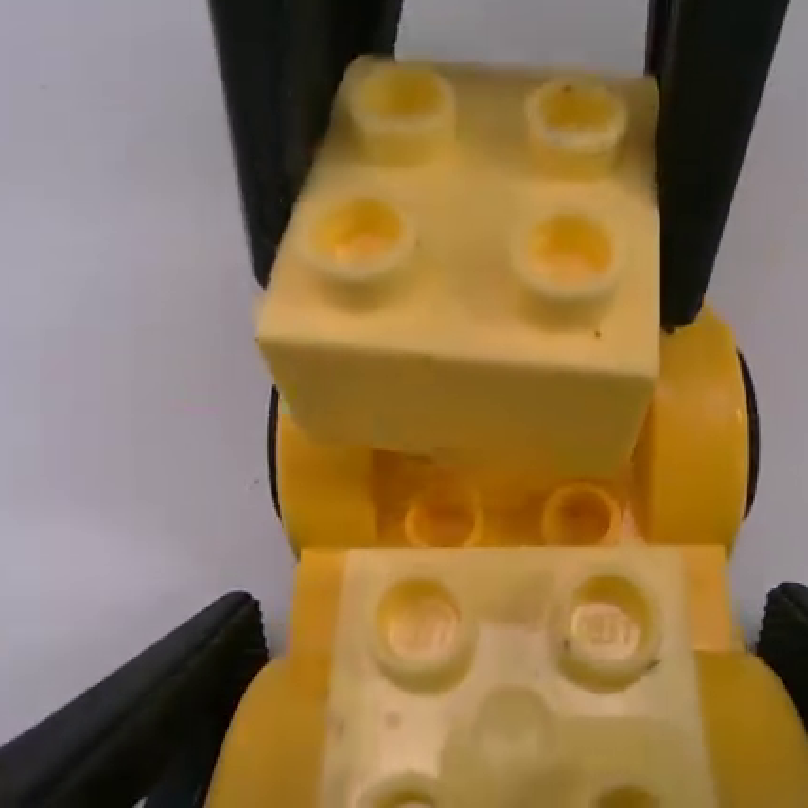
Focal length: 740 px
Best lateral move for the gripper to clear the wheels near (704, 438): left.
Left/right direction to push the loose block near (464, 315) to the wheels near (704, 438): right.
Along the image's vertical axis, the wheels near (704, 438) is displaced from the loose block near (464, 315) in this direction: down.
